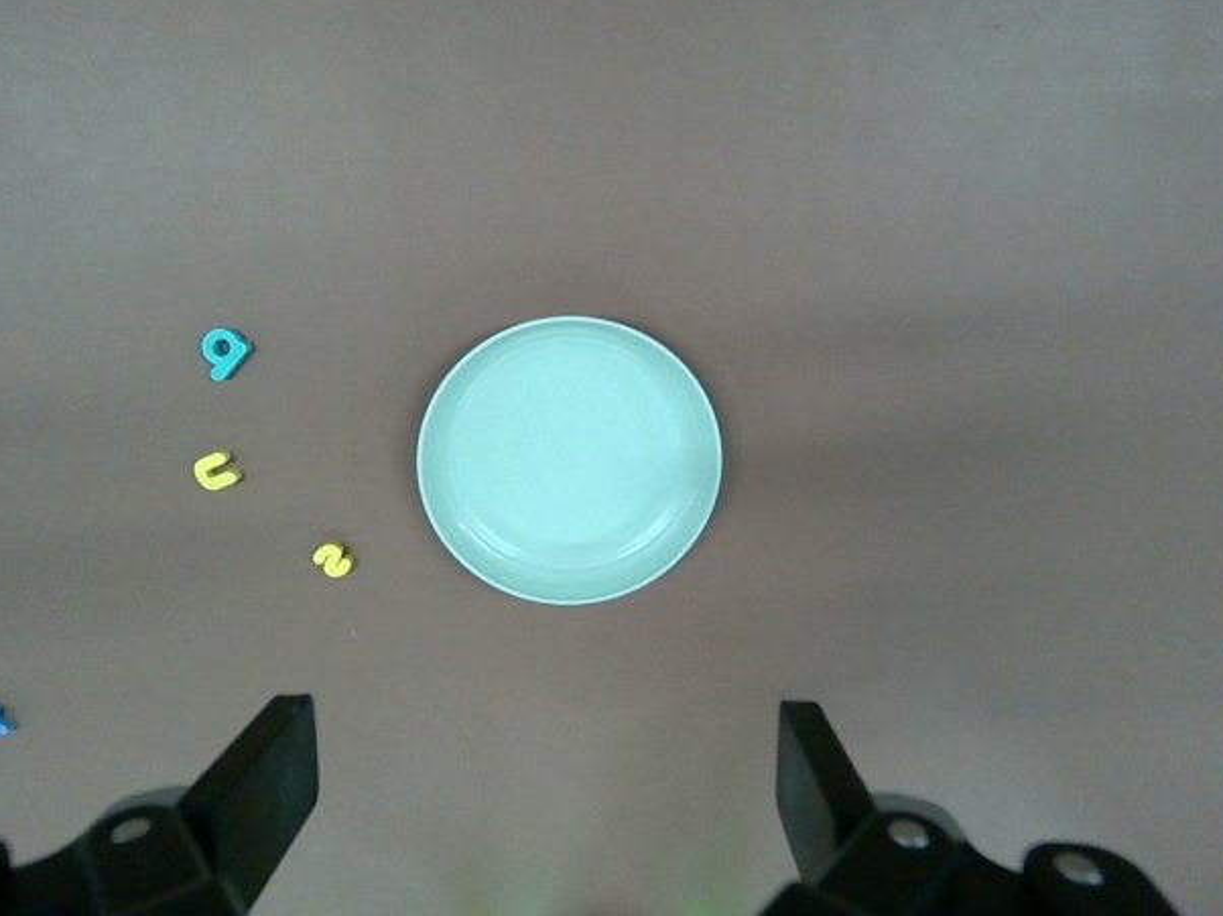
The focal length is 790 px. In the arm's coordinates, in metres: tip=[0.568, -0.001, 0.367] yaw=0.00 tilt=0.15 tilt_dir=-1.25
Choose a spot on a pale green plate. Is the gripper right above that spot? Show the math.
Pale green plate: pixel (569, 460)
Where the gripper would land: (555, 378)
Gap right in the picture ≈ 0.008 m
Gap up in the picture ≈ -0.057 m
Picture right, in the arm's axes = (cos(yaw), sin(yaw)) = (cos(0.00), sin(0.00)) = (1.000, 0.000)
Picture up, in the arm's axes = (-sin(yaw), cos(yaw)) = (0.000, 1.000)
Move = gap right · picture right + gap up · picture up = 0.008 · (1.000, 0.000) + (-0.057) · (0.000, 1.000) = (0.008, -0.057) m
Target = tip + move = (0.568, -0.001) + (0.008, -0.057) = (0.576, -0.058) m
Distance to move = √(0.008² + (-0.057)²) = 0.058 m
Lined up (within 0.02 m)? 0.058 ≥ 0.02, so no
